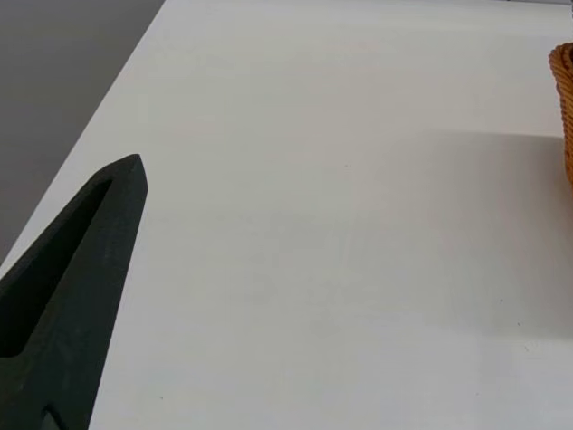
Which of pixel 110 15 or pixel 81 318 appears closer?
pixel 81 318

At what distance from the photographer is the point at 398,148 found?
1.563 ft

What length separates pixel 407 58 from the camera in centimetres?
58.9

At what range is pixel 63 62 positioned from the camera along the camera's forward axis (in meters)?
0.796

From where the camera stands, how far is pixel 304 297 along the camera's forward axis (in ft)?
1.196

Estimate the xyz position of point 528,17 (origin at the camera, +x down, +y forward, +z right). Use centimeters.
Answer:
(-23.5, 66.6, 28.8)

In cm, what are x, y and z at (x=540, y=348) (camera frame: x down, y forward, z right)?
(7.9, 33.7, 15.1)

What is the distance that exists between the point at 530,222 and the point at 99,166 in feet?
1.060

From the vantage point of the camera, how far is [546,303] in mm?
361

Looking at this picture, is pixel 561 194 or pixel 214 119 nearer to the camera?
pixel 561 194

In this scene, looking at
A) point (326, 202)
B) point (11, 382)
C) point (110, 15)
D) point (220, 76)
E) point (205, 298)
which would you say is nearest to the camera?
point (11, 382)

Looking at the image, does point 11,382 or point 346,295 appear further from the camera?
point 346,295

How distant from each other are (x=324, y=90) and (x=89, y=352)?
0.481 metres

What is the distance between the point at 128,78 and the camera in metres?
0.549

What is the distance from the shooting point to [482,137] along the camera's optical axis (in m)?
0.491

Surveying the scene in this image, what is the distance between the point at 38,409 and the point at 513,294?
34.5cm

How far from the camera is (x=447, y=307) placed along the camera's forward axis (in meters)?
0.359

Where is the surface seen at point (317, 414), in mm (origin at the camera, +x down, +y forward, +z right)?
(104, 308, 17)

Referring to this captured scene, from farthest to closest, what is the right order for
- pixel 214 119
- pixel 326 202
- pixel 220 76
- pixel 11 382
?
pixel 220 76, pixel 214 119, pixel 326 202, pixel 11 382

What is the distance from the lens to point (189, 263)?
0.385 m

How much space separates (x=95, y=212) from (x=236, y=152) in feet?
1.238

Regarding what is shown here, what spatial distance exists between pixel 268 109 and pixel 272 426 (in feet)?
0.965

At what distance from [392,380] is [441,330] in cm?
4.7
